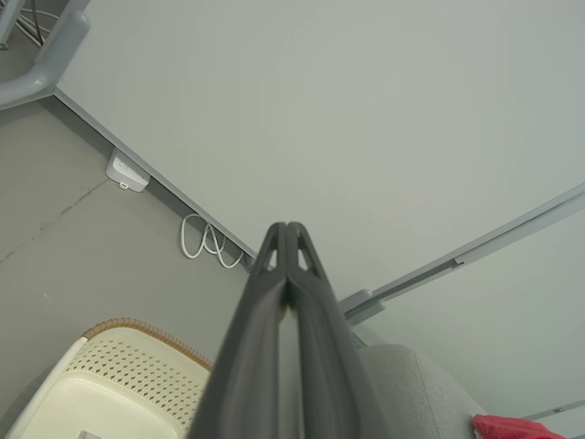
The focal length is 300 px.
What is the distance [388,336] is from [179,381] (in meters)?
0.783

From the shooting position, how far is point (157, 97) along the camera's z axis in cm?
61.1

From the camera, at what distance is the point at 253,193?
28.93 inches

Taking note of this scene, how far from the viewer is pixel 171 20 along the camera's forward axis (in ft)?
1.740

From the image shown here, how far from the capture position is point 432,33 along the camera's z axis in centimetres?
52.3

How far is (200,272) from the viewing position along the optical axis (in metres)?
0.758

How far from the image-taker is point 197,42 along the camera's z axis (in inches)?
21.67

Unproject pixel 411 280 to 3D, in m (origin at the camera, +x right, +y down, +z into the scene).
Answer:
(0.348, 0.178, 0.885)

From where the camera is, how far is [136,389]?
18.77 inches

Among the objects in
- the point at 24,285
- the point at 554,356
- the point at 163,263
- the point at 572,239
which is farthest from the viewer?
the point at 554,356

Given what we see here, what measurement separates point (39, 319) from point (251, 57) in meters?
0.568

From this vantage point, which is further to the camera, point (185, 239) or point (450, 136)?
point (185, 239)

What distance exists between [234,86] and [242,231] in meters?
0.368

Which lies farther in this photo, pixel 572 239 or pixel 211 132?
pixel 572 239

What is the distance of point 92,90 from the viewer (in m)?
0.609

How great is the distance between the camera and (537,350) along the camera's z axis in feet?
3.470

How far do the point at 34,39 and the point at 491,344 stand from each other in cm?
167.5

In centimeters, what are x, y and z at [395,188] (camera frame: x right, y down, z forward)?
(24.4, -7.5, 70.7)

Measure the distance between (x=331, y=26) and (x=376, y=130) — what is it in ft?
0.720

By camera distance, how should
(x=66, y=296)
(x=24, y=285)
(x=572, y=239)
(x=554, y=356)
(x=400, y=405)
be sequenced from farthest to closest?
(x=554, y=356) > (x=572, y=239) > (x=400, y=405) > (x=66, y=296) > (x=24, y=285)

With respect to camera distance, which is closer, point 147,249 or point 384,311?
point 147,249

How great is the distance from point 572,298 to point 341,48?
1.022 m

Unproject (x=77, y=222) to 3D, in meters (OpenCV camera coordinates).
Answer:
(-0.420, 0.006, 0.577)
